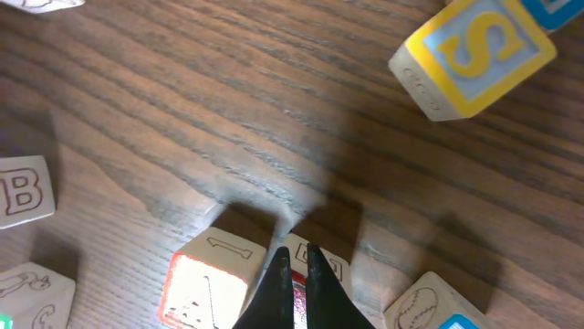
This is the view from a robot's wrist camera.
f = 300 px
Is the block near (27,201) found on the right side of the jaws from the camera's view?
no
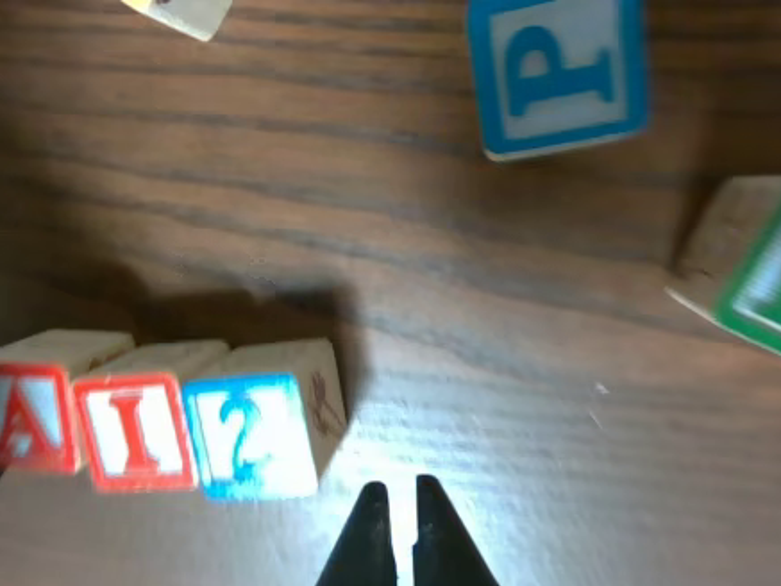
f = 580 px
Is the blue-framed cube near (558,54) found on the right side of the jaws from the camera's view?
yes
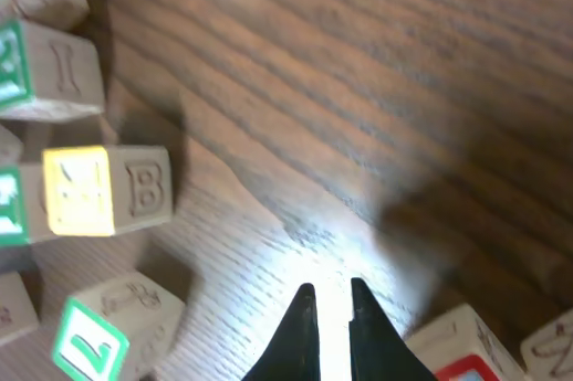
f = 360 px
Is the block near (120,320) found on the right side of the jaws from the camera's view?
no
